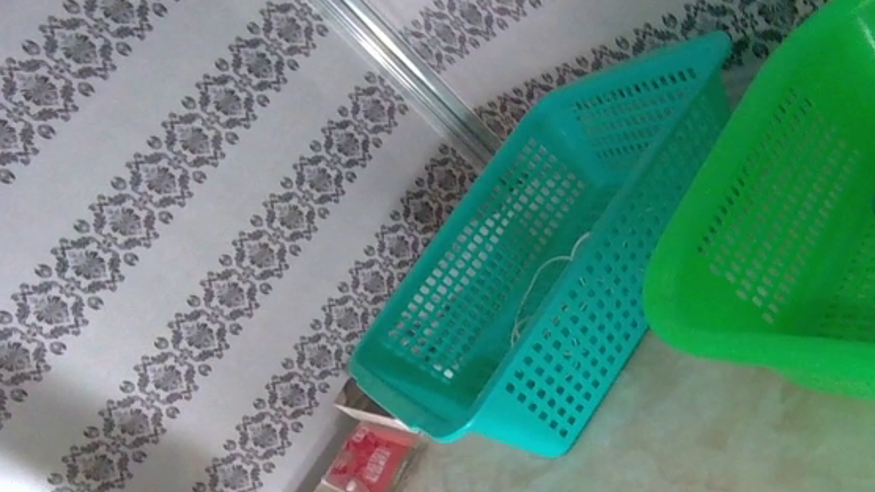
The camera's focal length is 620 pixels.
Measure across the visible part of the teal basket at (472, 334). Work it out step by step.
True span ≈ 34.6 cm
Edges: (435, 437), (714, 33)
Apparent span = √((714 - 435)² + (437 - 33)²) = 491 px
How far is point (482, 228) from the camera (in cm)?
62.3
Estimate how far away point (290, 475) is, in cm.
78.8
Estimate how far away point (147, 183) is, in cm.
68.0
